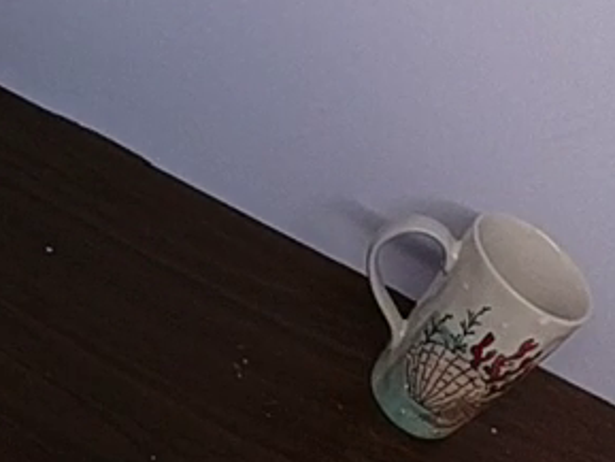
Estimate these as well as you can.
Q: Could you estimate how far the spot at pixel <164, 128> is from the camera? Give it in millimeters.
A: 542 mm.
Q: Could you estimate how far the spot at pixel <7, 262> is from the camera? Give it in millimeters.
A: 416 mm.
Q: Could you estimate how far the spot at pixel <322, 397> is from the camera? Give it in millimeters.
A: 461 mm.
